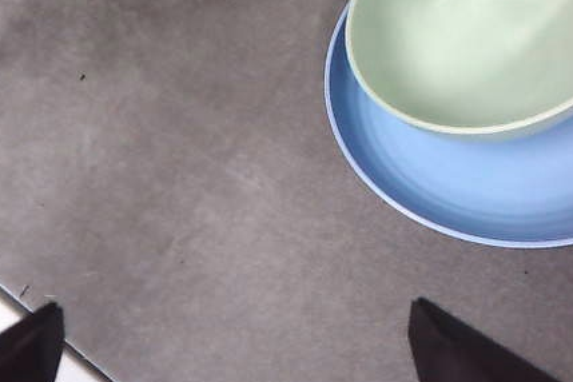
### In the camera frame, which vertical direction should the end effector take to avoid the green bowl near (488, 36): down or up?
Down

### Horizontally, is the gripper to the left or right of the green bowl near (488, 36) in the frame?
Left

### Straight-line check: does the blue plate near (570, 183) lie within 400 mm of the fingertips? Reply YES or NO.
YES

